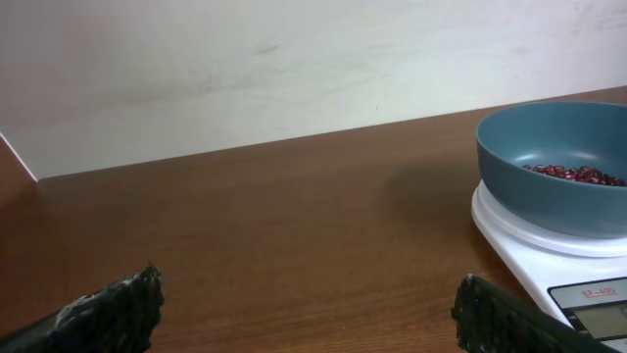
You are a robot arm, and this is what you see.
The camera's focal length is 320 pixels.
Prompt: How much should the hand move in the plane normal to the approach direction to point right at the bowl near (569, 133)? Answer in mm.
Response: 274 mm right / 35 mm down

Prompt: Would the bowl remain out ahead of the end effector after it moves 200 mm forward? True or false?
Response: true

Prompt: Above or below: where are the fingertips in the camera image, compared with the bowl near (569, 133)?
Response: below

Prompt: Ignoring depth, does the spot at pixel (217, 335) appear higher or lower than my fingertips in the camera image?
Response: lower

